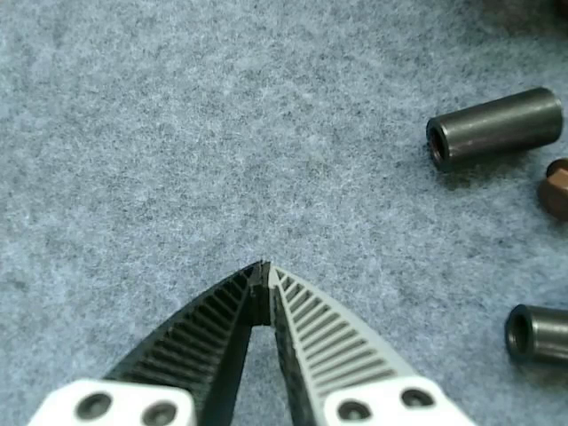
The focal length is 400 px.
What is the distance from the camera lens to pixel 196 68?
13.9cm

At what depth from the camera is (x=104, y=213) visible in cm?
13.7

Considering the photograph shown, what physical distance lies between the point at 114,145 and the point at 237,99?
4.5cm

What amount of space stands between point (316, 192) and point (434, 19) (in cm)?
6.9

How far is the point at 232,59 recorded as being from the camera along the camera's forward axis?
5.45 inches

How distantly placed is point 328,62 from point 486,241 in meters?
0.077

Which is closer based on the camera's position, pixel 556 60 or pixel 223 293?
pixel 223 293

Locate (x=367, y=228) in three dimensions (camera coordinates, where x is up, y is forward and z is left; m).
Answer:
(-0.005, 0.129, -0.027)

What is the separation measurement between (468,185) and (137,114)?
0.370ft

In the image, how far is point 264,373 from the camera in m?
0.126

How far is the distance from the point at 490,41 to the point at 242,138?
0.286ft

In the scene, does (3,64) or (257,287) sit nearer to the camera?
(257,287)

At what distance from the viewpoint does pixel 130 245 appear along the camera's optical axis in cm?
13.5

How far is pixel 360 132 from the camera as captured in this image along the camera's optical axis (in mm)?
132

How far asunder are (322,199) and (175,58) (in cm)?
7.1

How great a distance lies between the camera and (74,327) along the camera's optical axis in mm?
133

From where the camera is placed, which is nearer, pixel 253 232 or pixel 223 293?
pixel 223 293

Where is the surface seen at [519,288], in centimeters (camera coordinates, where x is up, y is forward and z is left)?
(-2.4, 12.3, -7.2)

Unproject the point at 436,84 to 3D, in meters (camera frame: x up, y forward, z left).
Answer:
(0.041, 0.131, -0.049)

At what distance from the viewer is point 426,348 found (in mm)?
123

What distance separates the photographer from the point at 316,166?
0.132 m
